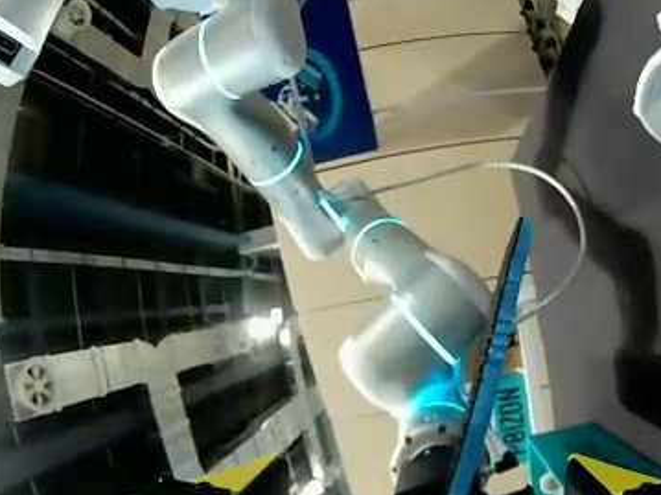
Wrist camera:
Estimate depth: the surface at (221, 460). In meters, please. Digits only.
6.17

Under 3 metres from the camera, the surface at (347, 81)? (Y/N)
Y

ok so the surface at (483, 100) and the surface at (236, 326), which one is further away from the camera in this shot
surface at (236, 326)

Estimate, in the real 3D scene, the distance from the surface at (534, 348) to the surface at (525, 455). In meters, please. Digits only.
0.48

